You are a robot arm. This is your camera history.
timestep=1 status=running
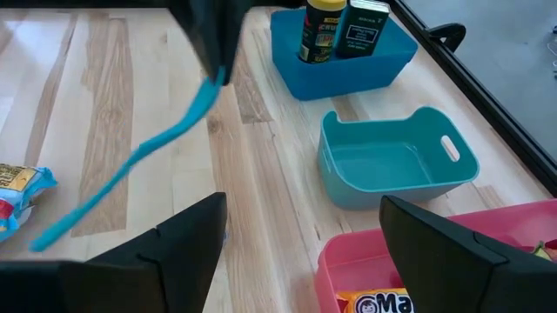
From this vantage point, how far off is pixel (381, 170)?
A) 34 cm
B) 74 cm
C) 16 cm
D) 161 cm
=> A
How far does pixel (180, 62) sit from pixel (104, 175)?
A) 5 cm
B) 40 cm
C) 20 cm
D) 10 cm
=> C
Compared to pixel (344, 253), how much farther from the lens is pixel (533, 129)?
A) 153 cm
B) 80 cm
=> A
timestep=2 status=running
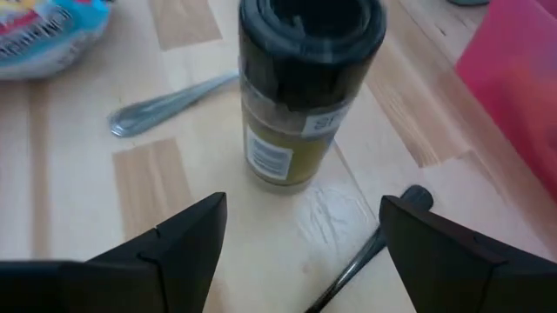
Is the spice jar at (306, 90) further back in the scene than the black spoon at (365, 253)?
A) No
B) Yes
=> A
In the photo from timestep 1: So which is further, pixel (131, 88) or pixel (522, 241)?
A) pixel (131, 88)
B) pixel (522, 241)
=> A
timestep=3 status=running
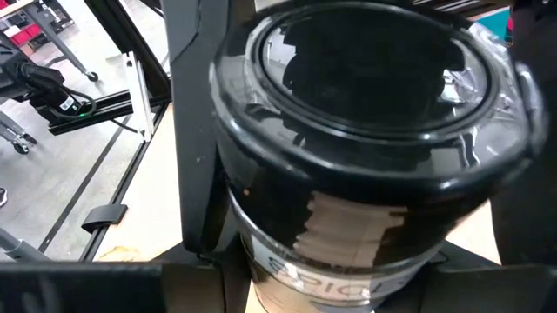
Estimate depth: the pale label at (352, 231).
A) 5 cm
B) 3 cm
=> A
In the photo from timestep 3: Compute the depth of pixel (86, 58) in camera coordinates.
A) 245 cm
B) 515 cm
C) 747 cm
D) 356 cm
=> D
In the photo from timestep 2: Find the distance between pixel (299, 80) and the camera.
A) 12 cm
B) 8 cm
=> B
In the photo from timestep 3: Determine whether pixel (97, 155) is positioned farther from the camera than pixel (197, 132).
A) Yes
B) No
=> A
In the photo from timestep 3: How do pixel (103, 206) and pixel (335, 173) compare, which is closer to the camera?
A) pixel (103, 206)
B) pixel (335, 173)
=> B
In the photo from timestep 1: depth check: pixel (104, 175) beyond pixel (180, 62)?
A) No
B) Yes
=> A
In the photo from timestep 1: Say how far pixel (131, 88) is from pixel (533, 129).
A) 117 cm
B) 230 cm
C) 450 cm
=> B
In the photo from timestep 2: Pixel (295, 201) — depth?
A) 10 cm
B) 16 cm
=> B
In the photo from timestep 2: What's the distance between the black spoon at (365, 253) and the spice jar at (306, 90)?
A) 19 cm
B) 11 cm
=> B
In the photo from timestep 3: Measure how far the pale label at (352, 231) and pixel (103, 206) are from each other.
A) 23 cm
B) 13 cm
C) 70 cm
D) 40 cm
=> D
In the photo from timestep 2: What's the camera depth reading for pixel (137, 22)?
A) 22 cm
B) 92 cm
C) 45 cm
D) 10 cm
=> A
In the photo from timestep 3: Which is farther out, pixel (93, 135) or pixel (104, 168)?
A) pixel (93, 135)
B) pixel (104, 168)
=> A
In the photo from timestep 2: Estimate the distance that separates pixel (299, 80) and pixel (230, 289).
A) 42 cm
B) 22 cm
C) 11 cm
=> C
